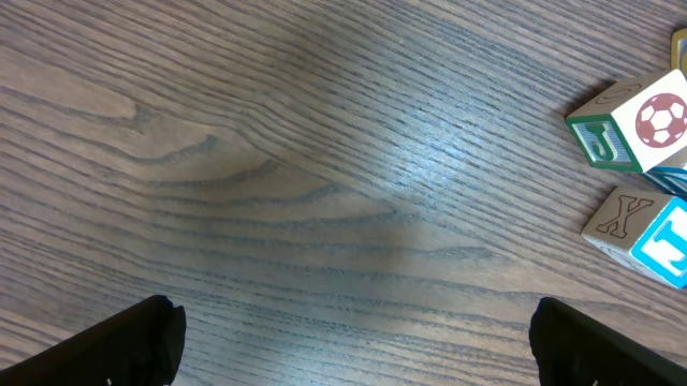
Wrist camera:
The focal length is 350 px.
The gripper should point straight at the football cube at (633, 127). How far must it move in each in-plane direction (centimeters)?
right 11.7; up 3.5
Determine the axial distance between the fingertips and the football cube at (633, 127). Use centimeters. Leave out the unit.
6.5
